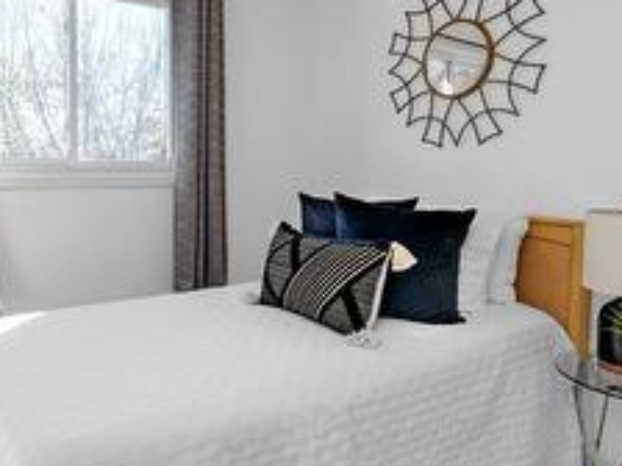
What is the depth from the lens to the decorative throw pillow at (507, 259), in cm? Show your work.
Edge pixels: (513, 218), (500, 304)
Real size across the line of sight ~ 36.2 cm
Size in pixels = sqrt((513 - 500)**2 + (304 - 218)**2) = 87 px
Focal length ~ 560 px
Depth = focal length * real size / size in pixels = 560 * 36.2 / 87 = 233.0 cm
